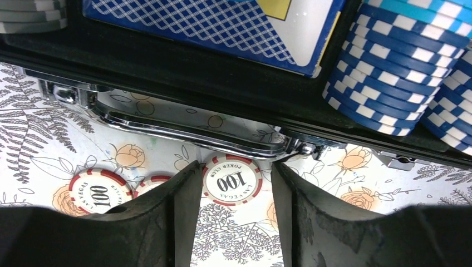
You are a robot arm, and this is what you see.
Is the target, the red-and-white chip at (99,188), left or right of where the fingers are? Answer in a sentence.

I'd say left.

